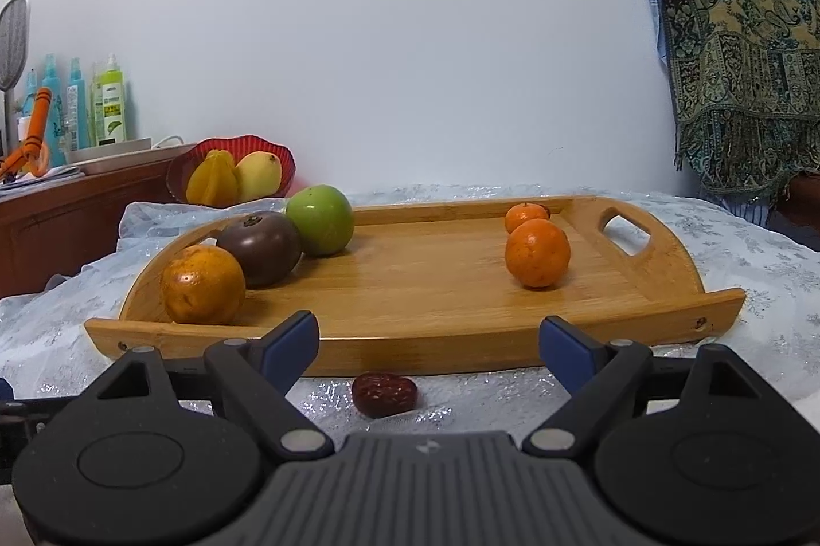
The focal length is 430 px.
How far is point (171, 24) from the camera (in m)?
0.72
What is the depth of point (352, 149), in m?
0.77
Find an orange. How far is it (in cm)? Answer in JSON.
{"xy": [538, 251], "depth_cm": 25.0}
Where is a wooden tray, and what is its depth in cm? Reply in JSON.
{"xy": [420, 295], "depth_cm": 26.8}
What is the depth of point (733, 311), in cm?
18.5
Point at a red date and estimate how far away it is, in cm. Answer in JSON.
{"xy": [378, 394], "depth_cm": 17.0}
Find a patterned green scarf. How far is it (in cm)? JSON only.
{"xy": [767, 65], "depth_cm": 57.9}
